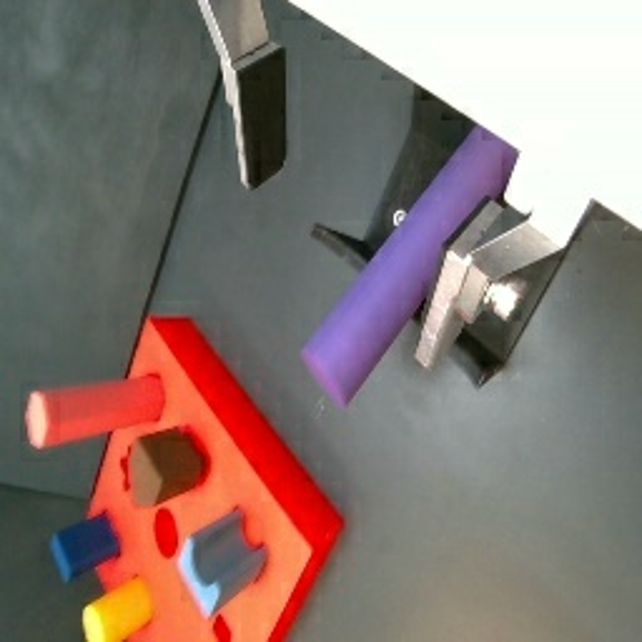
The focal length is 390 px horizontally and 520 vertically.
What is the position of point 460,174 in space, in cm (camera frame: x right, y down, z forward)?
(8.2, -6.3, 21.8)

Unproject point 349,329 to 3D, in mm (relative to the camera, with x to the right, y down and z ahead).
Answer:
(18, 2, 195)

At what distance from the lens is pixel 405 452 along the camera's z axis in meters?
0.292

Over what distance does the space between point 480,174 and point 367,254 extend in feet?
0.257

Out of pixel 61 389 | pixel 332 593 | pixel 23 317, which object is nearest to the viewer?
pixel 61 389

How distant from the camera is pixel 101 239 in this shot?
0.419 m

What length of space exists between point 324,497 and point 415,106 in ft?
0.777

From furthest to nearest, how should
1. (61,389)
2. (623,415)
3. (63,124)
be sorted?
(63,124), (61,389), (623,415)

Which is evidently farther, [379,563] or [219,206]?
[219,206]

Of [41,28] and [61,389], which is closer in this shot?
[61,389]

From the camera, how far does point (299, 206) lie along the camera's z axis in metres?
0.343

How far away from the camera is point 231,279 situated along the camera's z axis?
1.268ft

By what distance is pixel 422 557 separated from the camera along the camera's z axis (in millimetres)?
285

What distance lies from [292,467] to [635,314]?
0.819 feet

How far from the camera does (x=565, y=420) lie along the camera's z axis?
237 mm

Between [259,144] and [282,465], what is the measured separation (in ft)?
0.727

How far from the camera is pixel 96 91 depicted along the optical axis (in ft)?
1.219

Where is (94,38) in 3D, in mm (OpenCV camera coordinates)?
(-202, -197, 357)

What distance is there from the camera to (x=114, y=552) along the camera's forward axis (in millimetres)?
401

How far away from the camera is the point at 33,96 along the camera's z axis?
36.5 centimetres

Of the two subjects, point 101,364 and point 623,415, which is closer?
point 623,415

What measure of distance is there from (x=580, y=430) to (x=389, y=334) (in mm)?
132

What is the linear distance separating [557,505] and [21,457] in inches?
22.44
